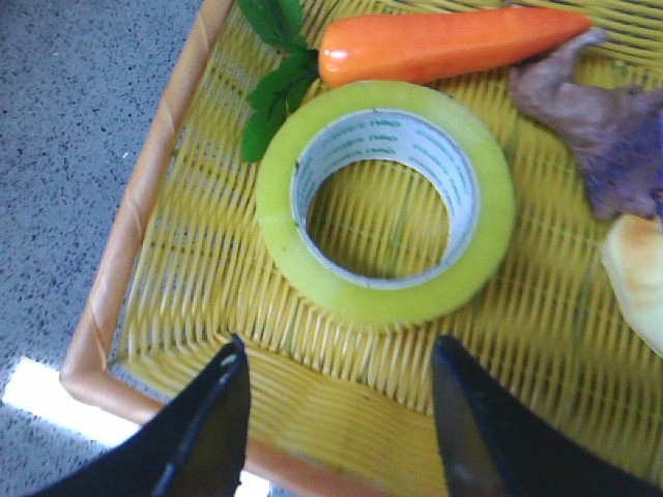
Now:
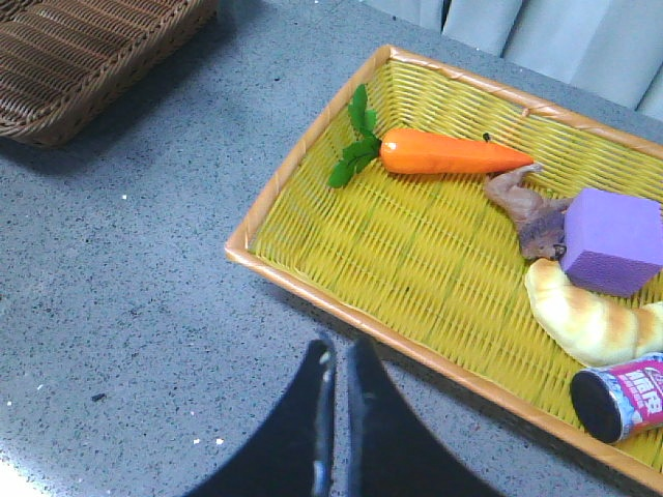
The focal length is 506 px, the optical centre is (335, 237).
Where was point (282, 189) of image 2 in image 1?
[150, 214]
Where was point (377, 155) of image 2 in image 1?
[318, 76]
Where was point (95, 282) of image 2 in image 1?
out of view
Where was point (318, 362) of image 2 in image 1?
on the gripper
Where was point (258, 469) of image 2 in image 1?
on the gripper
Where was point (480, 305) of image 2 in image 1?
[532, 316]
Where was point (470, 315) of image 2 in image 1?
[519, 337]
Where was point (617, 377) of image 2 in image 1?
out of view
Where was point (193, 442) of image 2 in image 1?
out of view
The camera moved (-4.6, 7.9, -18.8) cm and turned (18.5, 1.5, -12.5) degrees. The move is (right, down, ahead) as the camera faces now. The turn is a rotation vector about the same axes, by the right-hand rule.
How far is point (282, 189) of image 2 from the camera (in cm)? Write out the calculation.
Same point in image 1: (150, 214)
Lens distortion: small
Corrected for the turn = (150, 214) rotated by (-18.5, -1.5, 12.5) degrees = (121, 337)
Shift in x = 121 - 282 = -161 px
Pixels from centre = 121 - 335 = -214 px
Depth = (focal length × move right - pixels from centre × move ahead) / shift = (506 × (-4.6) - (-214) × (-18.8)) / (-161) = (-2327.6 - 4023.2) / (-161) = -6350.8 / (-161) = 39.4 cm
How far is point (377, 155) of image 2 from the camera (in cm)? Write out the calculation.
Same point in image 1: (318, 76)
Lens distortion: small
Corrected for the turn = (318, 76) rotated by (-18.5, -1.5, 12.5) degrees = (322, 242)
Shift in y = 242 - 155 = 87 px
Pixels from centre = 242 - 237 = 5 px
Depth = (focal length × move down - pixels from centre × move ahead) / shift = (506 × 7.9 - 5 × (-18.8)) / 87 = (3997.4 - (-94)) / 87 = 4091.4 / 87 = 47.0 cm
